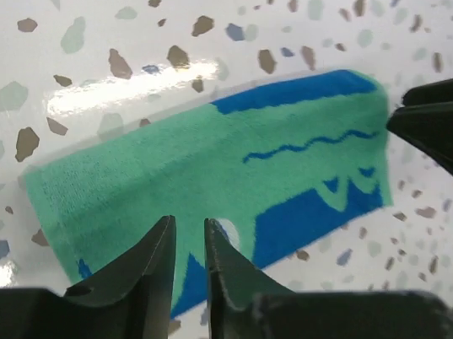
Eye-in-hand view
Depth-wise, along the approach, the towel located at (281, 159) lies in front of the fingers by 87 millimetres.
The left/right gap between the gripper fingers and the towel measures 64 millimetres right.
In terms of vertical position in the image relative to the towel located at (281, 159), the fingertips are further down.
